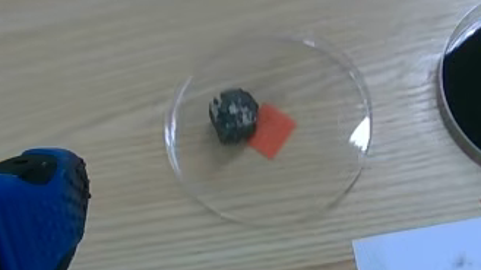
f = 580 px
**Question:** Estimate the true distance between the small dark rock at pixel (234, 114) and the petri dish at pixel (268, 130). I need it in centimetres. Tell me briefly.
**Answer:** I get 2.6 cm.

**Question:** check: width of the petri dish < 3.8 cm? (yes/no)
**Answer:** No.

**Question:** The small dark rock is how far from the camera (centimetres)? Tell me briefly.
**Answer:** Roughly 24.1 cm from the viewpoint.

